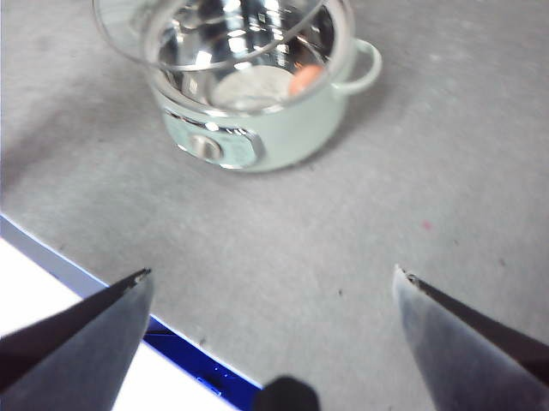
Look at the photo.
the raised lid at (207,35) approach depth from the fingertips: 0.425 m
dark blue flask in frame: Nope
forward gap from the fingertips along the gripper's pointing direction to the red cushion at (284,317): Can't see any red cushion
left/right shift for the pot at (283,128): Right by 0.003 m
